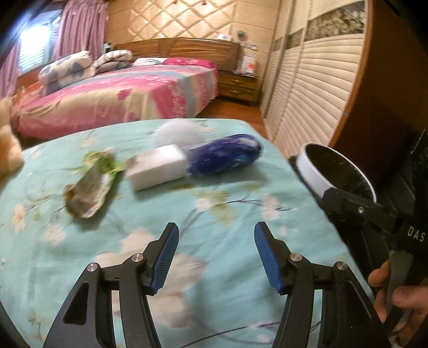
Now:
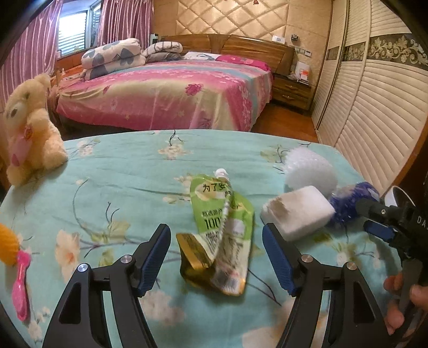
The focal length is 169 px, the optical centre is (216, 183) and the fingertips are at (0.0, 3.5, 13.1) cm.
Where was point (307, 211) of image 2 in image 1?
[154, 160]
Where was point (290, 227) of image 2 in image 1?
[133, 172]
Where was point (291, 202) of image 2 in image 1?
[144, 157]
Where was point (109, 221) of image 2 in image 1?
[42, 191]
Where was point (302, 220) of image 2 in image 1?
[146, 167]
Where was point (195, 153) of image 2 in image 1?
[100, 141]
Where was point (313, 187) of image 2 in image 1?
[172, 145]
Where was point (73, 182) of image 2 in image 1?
[26, 175]
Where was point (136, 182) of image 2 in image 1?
[60, 166]
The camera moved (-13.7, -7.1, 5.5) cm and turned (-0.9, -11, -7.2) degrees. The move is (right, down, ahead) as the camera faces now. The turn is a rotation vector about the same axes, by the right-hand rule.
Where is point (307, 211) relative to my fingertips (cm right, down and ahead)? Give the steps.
Match in image 1: (154, 160)
Lens distortion: too large to triangulate
Depth ≈ 15.0 cm
Right of the camera ≈ 9.1 cm
Down from the camera ≈ 2.8 cm
From the fingertips = (right, down, depth) − fingertips = (9.1, 2.8, 15.0) − (0.0, 3.5, 13.1) = (9.1, -0.7, 1.9) cm
Between the fingers? no
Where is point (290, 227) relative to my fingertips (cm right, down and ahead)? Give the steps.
Match in image 1: (133, 172)
Lens distortion: too large to triangulate
Depth ≈ 14.0 cm
Right of the camera ≈ 6.8 cm
Down from the camera ≈ 4.0 cm
From the fingertips = (right, down, depth) − fingertips = (6.8, 4.0, 14.0) − (0.0, 3.5, 13.1) = (6.8, 0.5, 0.9) cm
Between the fingers? no
